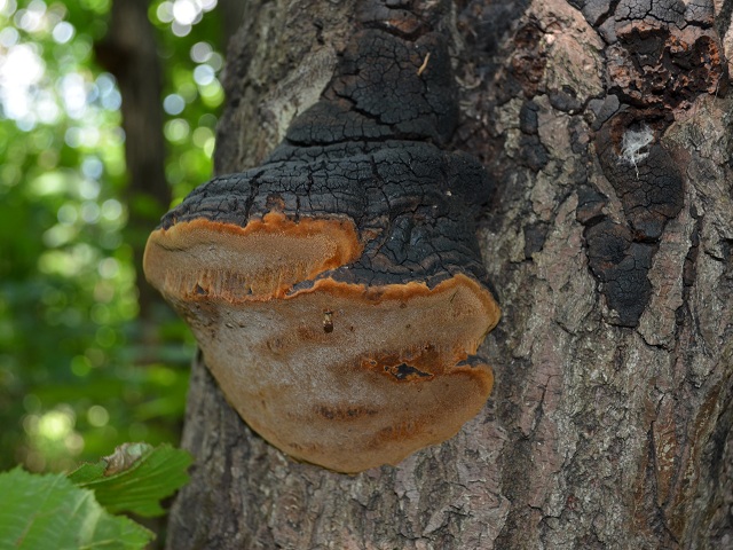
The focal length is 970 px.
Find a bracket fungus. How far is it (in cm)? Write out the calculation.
Position in the image: (344, 266)
Opposite edges: (313, 462), (385, 25)
Apparent size = √((385 - 313)² + (462 - 25)²) = 443 px
True size ≈ 19.4 cm
Depth = focal length × true size / apparent size = 970 × 19.4 / 443 = 42.5 cm
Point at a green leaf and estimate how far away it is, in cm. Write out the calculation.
Position in the image: (135, 478)
Opposite edges: (71, 480), (190, 464)
Apparent size = √((190 - 71)² + (480 - 464)²) = 120 px
True size ≈ 5.7 cm
Depth = focal length × true size / apparent size = 970 × 5.7 / 120 = 46.1 cm
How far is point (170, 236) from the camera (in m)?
0.42
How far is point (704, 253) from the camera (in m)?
0.44
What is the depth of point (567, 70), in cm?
44.7
